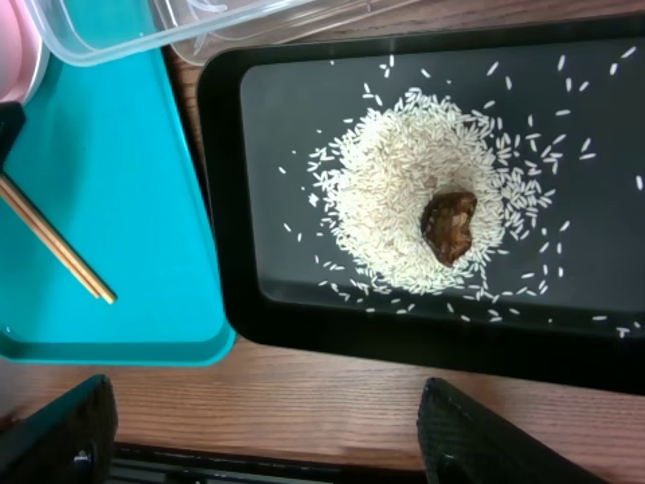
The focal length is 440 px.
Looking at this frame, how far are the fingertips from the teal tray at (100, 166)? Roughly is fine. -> 28 cm
